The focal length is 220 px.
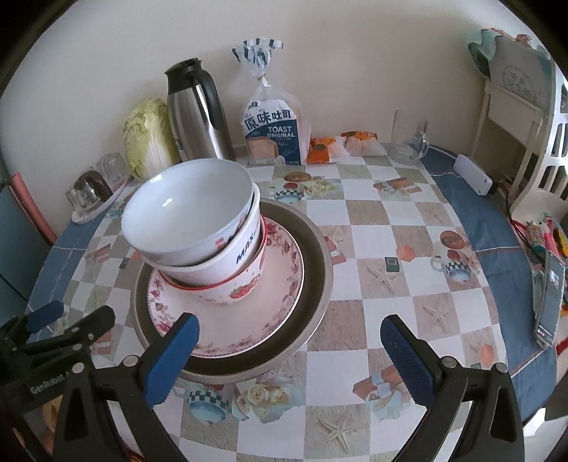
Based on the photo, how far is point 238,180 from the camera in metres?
0.171

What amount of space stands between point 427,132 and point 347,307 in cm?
56.9

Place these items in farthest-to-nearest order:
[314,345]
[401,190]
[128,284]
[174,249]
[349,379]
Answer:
[401,190] > [128,284] > [314,345] > [349,379] > [174,249]

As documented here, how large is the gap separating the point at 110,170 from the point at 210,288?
649 mm

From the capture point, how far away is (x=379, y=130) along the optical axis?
19.26 inches

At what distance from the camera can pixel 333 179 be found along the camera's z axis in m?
0.399

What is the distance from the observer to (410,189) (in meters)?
0.369

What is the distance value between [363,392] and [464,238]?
0.300 m

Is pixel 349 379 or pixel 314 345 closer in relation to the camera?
pixel 349 379

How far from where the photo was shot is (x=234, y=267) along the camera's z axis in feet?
0.535

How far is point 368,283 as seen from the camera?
262mm

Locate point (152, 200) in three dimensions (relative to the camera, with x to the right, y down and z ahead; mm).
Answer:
(-121, -44, 164)

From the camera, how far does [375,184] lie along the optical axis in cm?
38.2

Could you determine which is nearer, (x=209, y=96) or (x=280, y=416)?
(x=280, y=416)

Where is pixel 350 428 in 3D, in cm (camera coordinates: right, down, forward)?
(6.2, 17.5, 15.6)

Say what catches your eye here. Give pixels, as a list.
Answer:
- white power strip (474, 174)
- phone (550, 299)
- glass cup (408, 138)

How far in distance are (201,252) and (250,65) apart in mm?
432

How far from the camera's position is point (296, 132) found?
1.230 ft
